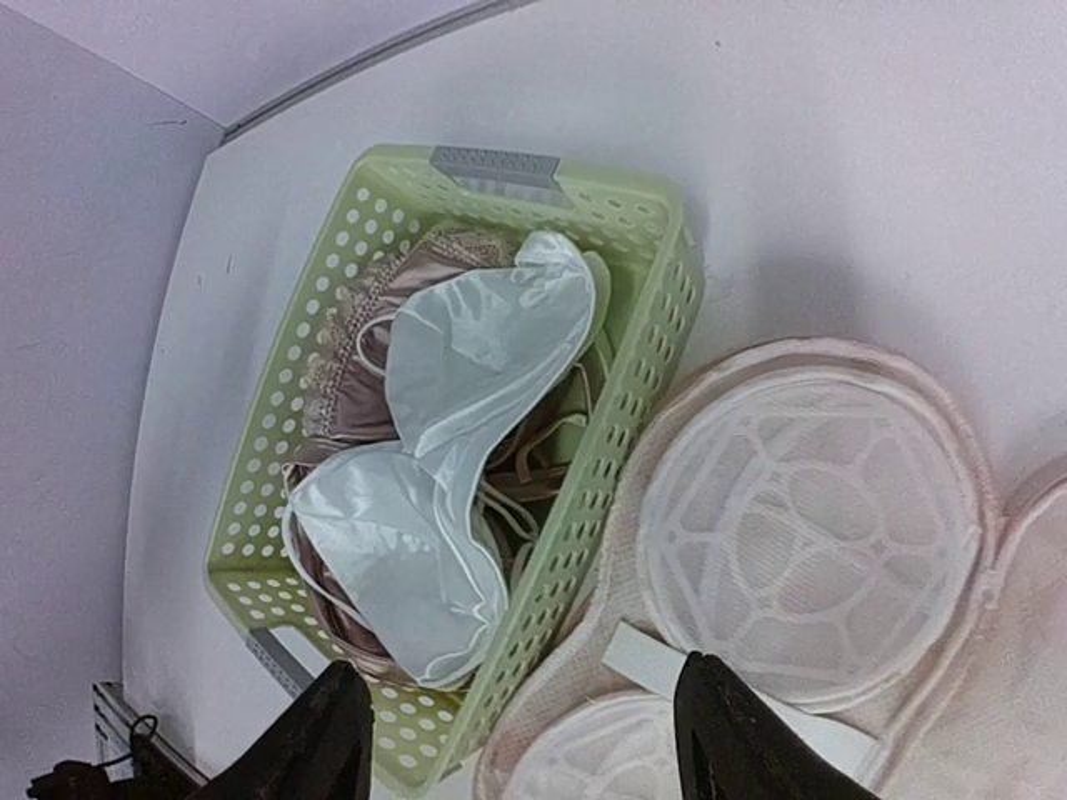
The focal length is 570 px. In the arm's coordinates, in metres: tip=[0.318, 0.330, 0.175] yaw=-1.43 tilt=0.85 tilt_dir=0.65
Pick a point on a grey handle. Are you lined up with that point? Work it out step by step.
Grey handle: at (505, 174)
Spot straight below the gripper: (715, 594)
Error right in the picture: about -0.061 m
Error up in the picture: about 0.192 m
Picture right, in the arm's axes = (cos(yaw), sin(yaw)) = (cos(-1.43), sin(-1.43)) = (0.140, -0.990)
Picture up, in the arm's axes = (-sin(yaw), cos(yaw)) = (0.990, 0.140)
Move = error right * picture right + error up * picture up = -0.061 * (0.140, -0.990) + 0.192 * (0.990, 0.140) = (0.182, 0.087) m
New position = tip + move = (0.318, 0.330) + (0.182, 0.087) = (0.500, 0.417) m
Length of the move = sqrt(0.182^2 + 0.087^2) = 0.202 m
Lined up (within 0.02 m)? 0.202 >= 0.02, so no
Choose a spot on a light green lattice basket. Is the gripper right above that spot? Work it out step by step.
Light green lattice basket: at (621, 215)
Spot straight below the gripper: (715, 594)
Error right in the picture: about -0.014 m
Error up in the picture: about 0.166 m
Picture right, in the arm's axes = (cos(yaw), sin(yaw)) = (cos(-1.43), sin(-1.43)) = (0.140, -0.990)
Picture up, in the arm's axes = (-sin(yaw), cos(yaw)) = (0.990, 0.140)
Move = error right * picture right + error up * picture up = -0.014 * (0.140, -0.990) + 0.166 * (0.990, 0.140) = (0.162, 0.037) m
New position = tip + move = (0.318, 0.330) + (0.162, 0.037) = (0.480, 0.367) m
Length of the move = sqrt(0.162^2 + 0.037^2) = 0.166 m
Lined up (within 0.02 m)? 0.166 >= 0.02, so no
